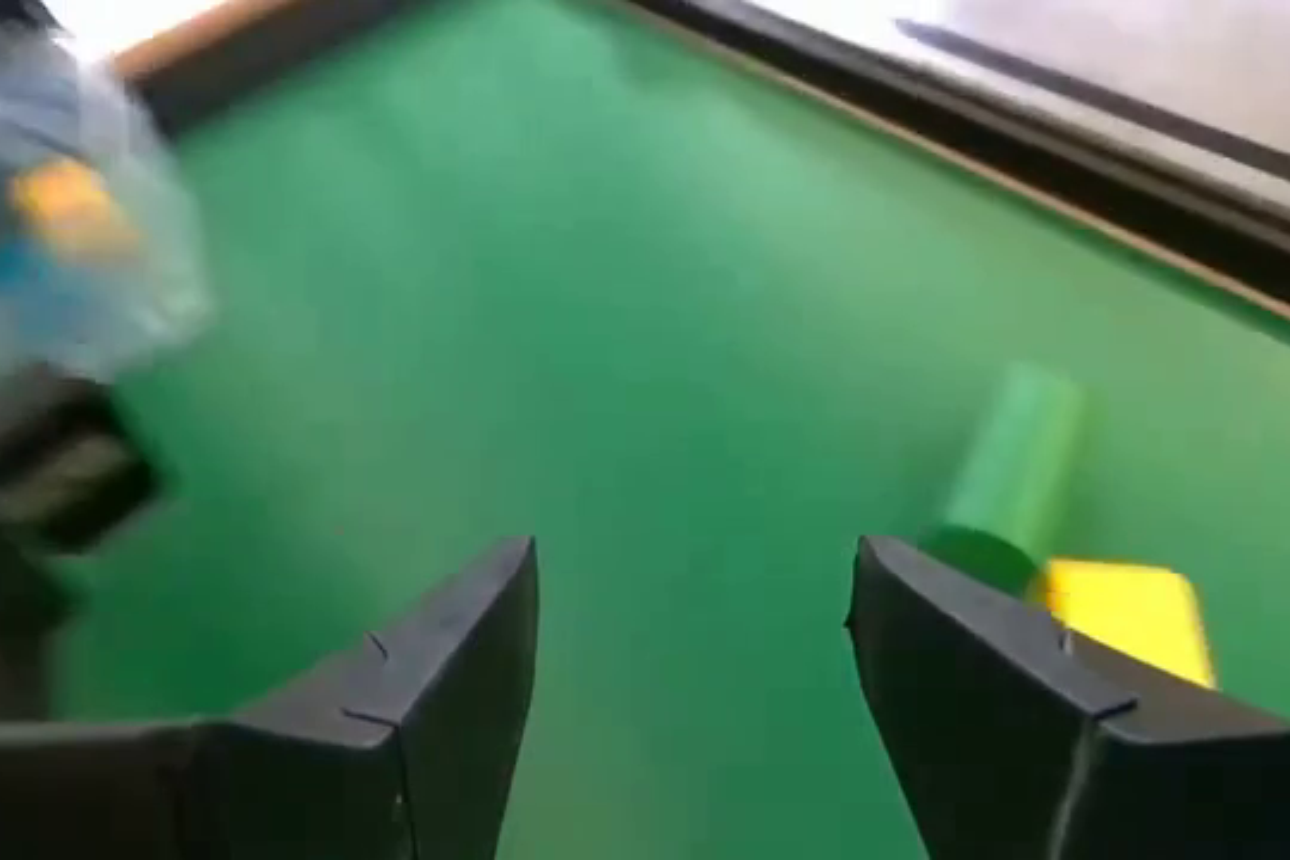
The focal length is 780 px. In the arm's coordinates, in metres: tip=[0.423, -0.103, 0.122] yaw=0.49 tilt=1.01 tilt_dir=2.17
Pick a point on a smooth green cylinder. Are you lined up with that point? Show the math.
Smooth green cylinder: at (990, 538)
Spot straight below the gripper: (750, 778)
Error right in the image ≈ 0.070 m
Error up in the image ≈ 0.050 m
Image right, in the arm's axes = (cos(yaw), sin(yaw)) = (cos(0.49), sin(0.49)) = (0.882, 0.471)
Image up, in the arm's axes = (-sin(yaw), cos(yaw)) = (-0.471, 0.882)
Move = error right × image right + error up × image up = 0.070 × (0.882, 0.471) + 0.050 × (-0.471, 0.882) = (0.038, 0.077) m
New position = tip + move = (0.423, -0.103) + (0.038, 0.077) = (0.461, -0.026) m
Distance to move = √(0.038² + 0.077²) = 0.086 m
Lined up (within 0.02 m)? 0.086 ≥ 0.02, so no
